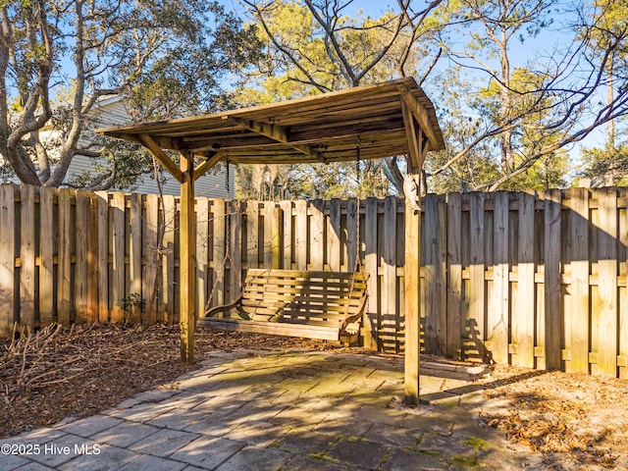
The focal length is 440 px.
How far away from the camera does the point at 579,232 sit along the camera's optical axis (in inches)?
154

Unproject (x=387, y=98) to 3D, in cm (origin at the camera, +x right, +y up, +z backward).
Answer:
(48, 91, -292)

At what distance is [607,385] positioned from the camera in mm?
3672

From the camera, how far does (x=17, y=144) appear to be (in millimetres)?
6730

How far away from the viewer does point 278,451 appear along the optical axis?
2492 millimetres

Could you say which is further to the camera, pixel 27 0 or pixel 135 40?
pixel 135 40

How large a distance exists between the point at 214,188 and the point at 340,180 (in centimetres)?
581

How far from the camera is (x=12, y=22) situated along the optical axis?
7.89 metres

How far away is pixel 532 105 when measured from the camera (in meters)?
7.88

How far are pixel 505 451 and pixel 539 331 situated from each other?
1883mm

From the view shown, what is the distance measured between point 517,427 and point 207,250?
3.95 m

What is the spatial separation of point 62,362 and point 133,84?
6518mm

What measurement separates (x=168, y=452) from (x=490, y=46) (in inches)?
487

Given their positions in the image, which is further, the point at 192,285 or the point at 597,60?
the point at 597,60

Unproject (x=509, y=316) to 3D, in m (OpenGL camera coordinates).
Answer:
(1.86, -0.77, -4.18)

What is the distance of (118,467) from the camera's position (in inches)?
91.6

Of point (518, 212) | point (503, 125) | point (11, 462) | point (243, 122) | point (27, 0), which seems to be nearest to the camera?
point (11, 462)

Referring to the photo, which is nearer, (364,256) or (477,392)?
(477,392)

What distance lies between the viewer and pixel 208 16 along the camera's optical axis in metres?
9.39

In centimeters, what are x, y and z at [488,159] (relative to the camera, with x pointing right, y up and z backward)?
(480, 209, -1213)

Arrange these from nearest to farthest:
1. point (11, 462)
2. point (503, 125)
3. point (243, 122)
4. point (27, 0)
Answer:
point (11, 462), point (243, 122), point (27, 0), point (503, 125)

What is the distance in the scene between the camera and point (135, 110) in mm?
8836

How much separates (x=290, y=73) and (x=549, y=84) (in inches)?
297
